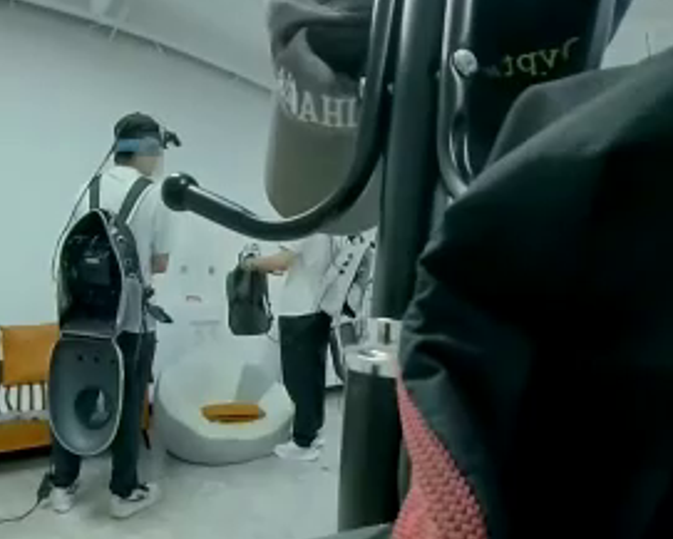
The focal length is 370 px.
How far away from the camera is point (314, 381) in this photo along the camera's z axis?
84.24 inches

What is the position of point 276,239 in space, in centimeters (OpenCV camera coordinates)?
(-3.0, -1.5, 19.4)

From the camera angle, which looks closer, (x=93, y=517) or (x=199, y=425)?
(x=93, y=517)

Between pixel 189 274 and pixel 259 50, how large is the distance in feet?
5.983

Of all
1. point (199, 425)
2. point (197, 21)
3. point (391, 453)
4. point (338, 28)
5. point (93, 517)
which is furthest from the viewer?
point (197, 21)

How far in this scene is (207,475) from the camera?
183.0 cm

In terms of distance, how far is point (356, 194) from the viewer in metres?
0.181

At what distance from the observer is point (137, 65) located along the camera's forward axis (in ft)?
8.301

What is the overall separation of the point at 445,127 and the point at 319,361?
2.083 metres

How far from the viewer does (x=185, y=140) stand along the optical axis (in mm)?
2800

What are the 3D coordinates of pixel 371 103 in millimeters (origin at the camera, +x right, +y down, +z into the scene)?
(14, -80, 177)

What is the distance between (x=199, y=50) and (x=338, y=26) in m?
3.093

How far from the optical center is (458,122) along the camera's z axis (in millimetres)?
146

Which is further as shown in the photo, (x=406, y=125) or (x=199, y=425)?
(x=199, y=425)

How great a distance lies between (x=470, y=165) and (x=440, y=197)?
19 millimetres

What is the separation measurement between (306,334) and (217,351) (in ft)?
2.910

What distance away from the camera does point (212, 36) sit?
2.748m

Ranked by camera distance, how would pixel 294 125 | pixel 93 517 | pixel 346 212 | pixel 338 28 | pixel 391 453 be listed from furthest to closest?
pixel 93 517
pixel 294 125
pixel 338 28
pixel 346 212
pixel 391 453

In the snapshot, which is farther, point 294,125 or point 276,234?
point 294,125

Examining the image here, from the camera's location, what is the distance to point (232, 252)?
293.2 centimetres

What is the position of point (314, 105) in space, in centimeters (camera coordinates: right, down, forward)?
(-1.5, -9.9, 22.8)

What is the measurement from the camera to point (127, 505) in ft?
4.748

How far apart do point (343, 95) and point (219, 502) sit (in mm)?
1890
